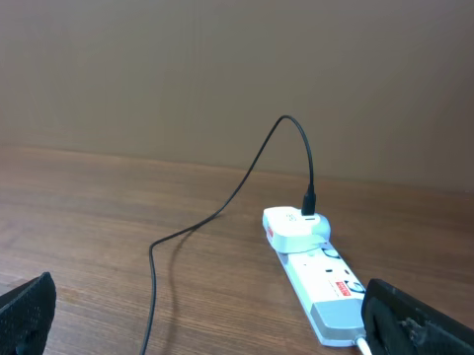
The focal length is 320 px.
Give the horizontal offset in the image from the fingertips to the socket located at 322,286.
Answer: Estimate: 112 mm to the right.
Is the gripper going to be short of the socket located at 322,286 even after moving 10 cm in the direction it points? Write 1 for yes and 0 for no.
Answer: 1
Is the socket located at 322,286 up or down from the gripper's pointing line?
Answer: Move down.
